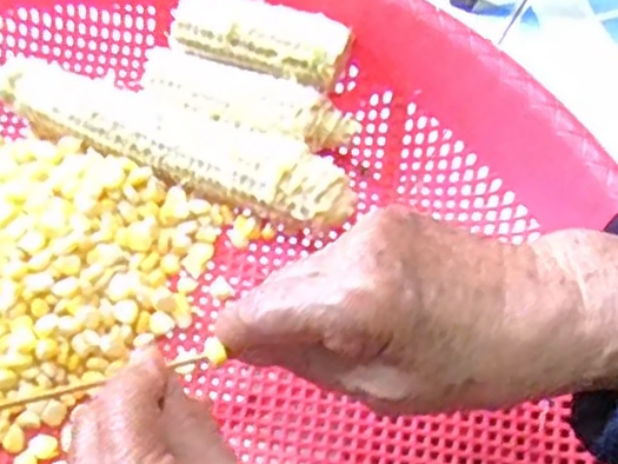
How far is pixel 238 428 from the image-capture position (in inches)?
13.44

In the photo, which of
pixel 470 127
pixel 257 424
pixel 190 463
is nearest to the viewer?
pixel 190 463

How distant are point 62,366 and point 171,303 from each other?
0.175 feet

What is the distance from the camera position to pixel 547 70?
3.384ft

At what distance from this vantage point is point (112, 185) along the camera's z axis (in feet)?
1.217

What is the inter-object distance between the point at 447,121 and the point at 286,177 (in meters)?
0.085

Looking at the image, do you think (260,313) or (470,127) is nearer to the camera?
(260,313)

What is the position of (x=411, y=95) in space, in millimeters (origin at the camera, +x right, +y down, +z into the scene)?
(50, -66, 400)

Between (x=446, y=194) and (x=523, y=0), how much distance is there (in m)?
0.713

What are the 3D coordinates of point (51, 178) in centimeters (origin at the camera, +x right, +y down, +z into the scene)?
(-11.9, -2.5, 37.1)

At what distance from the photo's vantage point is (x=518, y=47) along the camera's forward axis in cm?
102.4

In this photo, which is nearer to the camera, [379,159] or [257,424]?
[257,424]

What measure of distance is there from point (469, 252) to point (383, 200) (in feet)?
0.421

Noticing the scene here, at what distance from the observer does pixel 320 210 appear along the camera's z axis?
36.2 centimetres

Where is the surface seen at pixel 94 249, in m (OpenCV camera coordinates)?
(-0.096, 0.008, 0.361)

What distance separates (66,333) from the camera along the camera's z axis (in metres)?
0.342

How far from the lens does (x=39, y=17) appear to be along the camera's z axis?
422 millimetres

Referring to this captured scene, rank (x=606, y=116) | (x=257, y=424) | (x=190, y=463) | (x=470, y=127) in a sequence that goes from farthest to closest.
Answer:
(x=606, y=116) > (x=470, y=127) > (x=257, y=424) > (x=190, y=463)

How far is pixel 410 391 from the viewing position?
0.848 feet

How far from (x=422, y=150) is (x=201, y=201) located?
0.111 metres

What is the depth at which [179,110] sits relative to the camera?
0.381m

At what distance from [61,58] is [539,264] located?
0.912 feet

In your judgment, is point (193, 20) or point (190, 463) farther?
point (193, 20)
